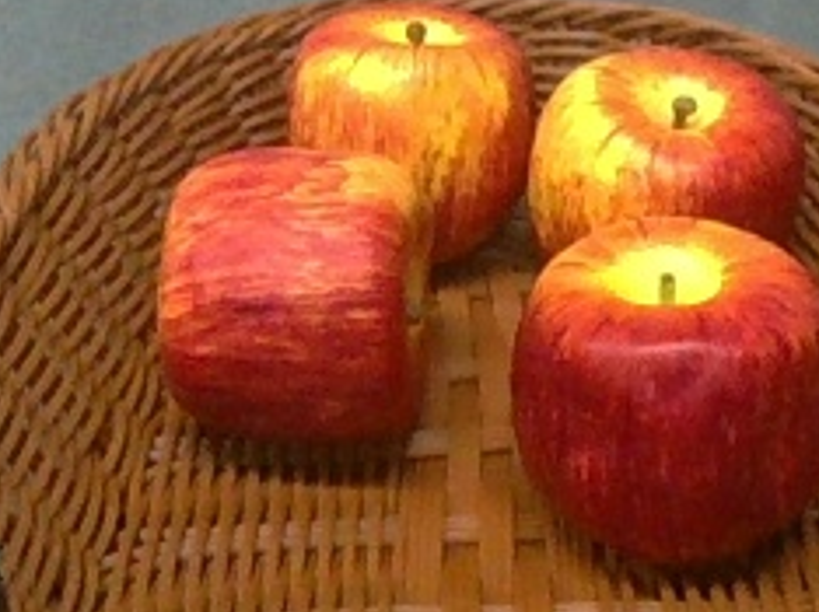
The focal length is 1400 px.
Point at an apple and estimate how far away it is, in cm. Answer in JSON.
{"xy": [677, 365], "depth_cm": 26.0}
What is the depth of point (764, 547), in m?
0.301
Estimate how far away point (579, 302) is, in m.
0.275
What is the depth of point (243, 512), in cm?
31.7
